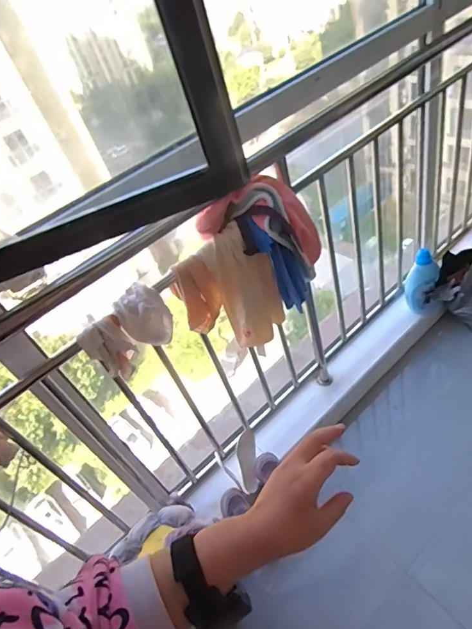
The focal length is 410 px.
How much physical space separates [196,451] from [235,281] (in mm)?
947

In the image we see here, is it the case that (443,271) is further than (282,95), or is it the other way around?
(443,271)

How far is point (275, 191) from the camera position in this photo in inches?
40.19

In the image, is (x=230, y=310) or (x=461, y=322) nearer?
(x=230, y=310)

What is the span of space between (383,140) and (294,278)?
713mm

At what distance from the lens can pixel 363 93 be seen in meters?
1.13

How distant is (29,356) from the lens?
1.05 meters

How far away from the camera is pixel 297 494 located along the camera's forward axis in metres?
0.43

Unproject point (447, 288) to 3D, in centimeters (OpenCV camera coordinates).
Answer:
(91.1, -11.7, 177.1)

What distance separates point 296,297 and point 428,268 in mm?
840

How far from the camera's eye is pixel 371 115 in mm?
1406

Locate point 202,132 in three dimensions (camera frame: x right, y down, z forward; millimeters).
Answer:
(-55, -303, 658)

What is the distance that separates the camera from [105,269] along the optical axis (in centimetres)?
89.1

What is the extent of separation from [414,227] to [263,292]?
955 mm

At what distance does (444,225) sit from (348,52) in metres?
1.18

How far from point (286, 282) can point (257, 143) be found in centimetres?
40.1

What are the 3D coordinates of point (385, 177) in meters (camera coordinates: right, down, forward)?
(0.588, -0.541, 1.580)

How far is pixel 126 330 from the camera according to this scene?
959 millimetres

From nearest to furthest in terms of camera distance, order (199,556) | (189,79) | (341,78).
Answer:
(199,556) → (189,79) → (341,78)

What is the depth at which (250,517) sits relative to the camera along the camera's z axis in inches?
17.03

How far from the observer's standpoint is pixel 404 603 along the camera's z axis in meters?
1.30

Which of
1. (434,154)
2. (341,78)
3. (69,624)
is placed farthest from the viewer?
(434,154)

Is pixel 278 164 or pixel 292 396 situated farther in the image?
pixel 292 396
